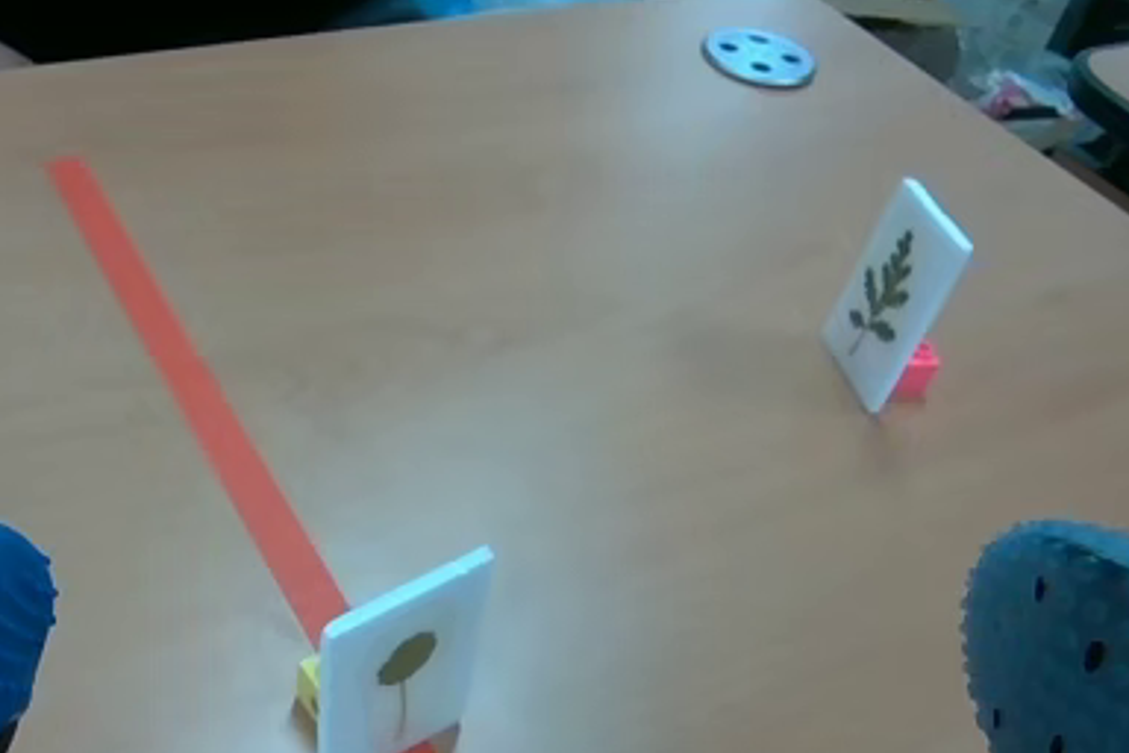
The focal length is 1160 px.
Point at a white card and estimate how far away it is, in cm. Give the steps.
Location: (909, 269)
Opposite edges: (847, 377), (940, 211)
Size in pixels = √((940 − 847)² + (377 − 211)²) = 190 px
Real size ≈ 8.7 cm
Distance = focal length × real size / size in pixels = 1160 × 8.7 / 190 = 53.1 cm
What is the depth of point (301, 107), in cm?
61.3
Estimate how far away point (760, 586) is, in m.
0.447
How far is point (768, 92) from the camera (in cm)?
70.2
